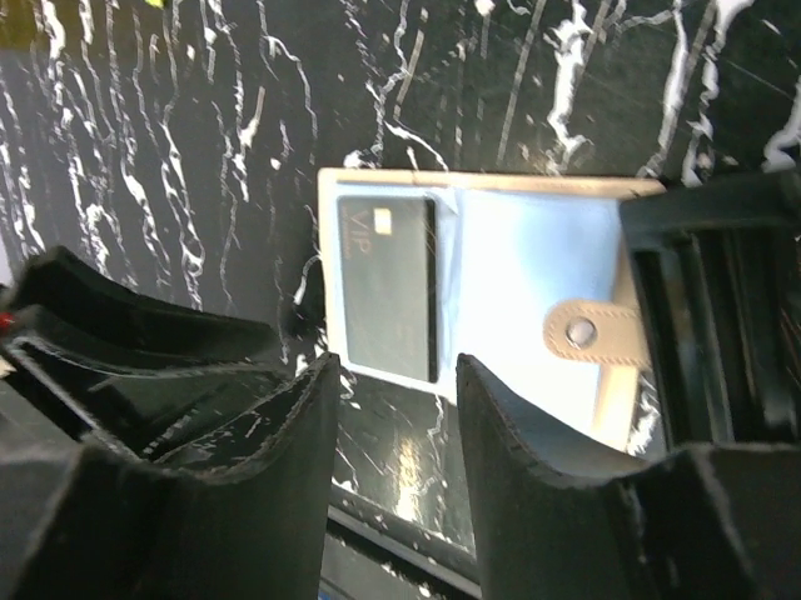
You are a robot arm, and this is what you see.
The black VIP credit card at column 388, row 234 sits 8.6 in from the camera.
